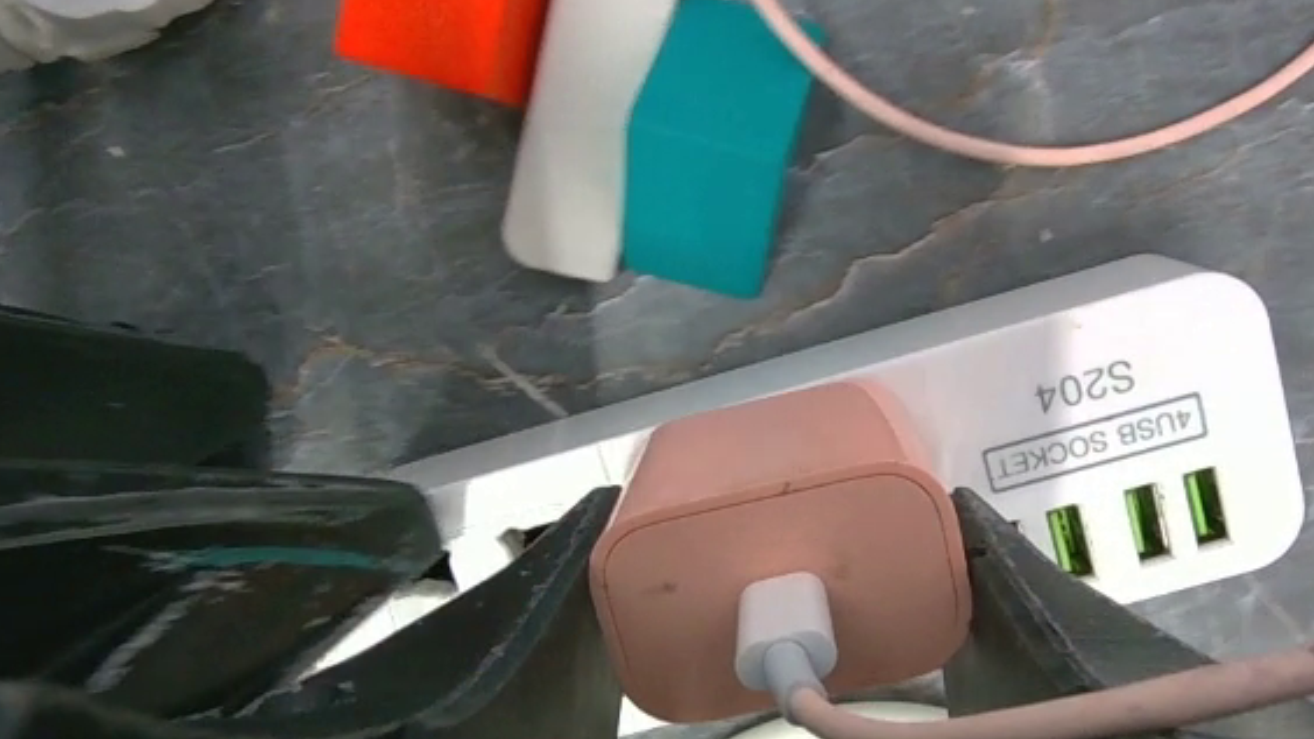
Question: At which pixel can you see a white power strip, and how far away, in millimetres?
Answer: column 1121, row 357, 152 millimetres

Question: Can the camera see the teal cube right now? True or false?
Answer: True.

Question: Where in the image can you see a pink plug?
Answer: column 746, row 495

